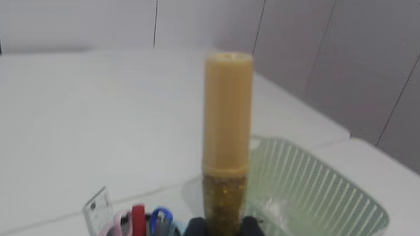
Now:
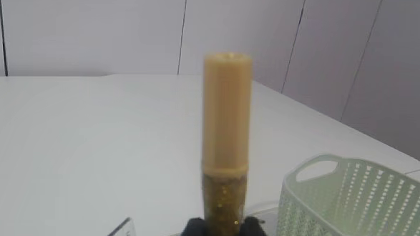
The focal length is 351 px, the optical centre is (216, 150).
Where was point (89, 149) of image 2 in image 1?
[78, 126]
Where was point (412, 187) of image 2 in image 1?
[309, 158]
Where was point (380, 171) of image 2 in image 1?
[290, 147]
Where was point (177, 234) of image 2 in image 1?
[145, 192]
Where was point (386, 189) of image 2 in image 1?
[293, 160]
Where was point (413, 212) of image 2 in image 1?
[309, 177]
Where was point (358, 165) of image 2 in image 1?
[275, 142]
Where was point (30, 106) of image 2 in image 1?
[26, 86]
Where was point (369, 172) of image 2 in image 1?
[283, 148]
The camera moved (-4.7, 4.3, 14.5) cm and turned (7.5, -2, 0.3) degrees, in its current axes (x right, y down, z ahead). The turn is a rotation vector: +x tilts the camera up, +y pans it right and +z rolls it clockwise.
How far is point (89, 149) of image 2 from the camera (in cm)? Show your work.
Same point in image 1: (78, 126)
Lens distortion: small
Without the rotation = (78, 126) rotated by (-7.5, 2, -0.3) degrees = (92, 173)
Parallax in y = 173 - 149 = 24 px
Pixels from centre = 173 - 150 = 23 px
Depth = (focal length × move down - pixels from centre × move ahead) / parallax = (351 × 4.3 - 23 × 14.5) / 24 = (1509.3 - 333.5) / 24 = 1175.8 / 24 = 49.0 cm
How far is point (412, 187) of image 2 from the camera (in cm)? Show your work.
Same point in image 1: (309, 158)
Lens distortion: small
Without the rotation = (309, 158) rotated by (-7.5, 2, -0.3) degrees = (324, 204)
Parallax in x = 324 - 412 = -88 px
Pixels from centre = 324 - 216 = 108 px
Depth = (focal length × move right - pixels from centre × move ahead) / parallax = (351 × (-4.7) - 108 × 14.5) / (-88) = (-1649.7 - 1566) / (-88) = -3215.7 / (-88) = 36.5 cm
